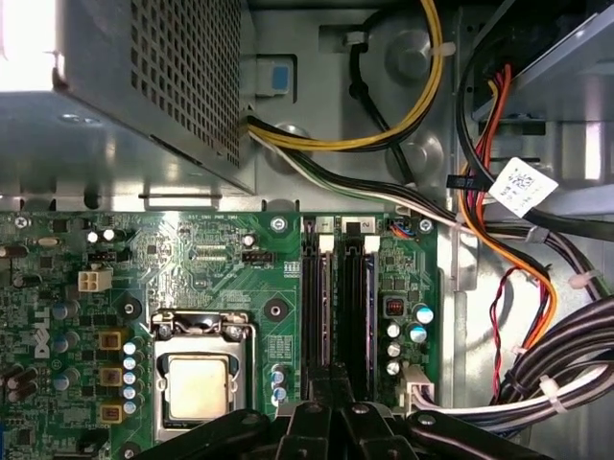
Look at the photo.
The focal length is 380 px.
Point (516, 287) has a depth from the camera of 20.2 centimeters.
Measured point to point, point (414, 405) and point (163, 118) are 15.0 centimeters apart.
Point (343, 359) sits 17.4 centimeters from the camera.
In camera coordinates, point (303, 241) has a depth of 18.7 centimeters.
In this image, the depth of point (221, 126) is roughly 13.1 centimeters.
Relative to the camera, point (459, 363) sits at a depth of 19.7 centimeters.
